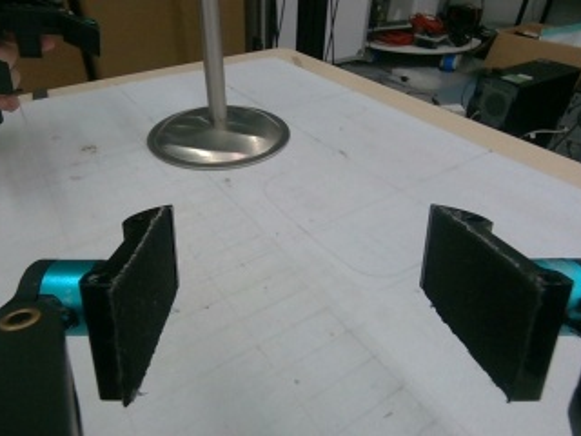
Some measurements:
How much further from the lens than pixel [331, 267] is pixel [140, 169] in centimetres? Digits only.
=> 9.2
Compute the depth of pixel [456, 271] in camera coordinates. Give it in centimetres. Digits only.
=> 9.1
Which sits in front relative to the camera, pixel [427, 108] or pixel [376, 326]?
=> pixel [376, 326]
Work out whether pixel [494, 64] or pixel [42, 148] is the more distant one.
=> pixel [494, 64]
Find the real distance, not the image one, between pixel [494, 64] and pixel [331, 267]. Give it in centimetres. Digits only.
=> 258.7
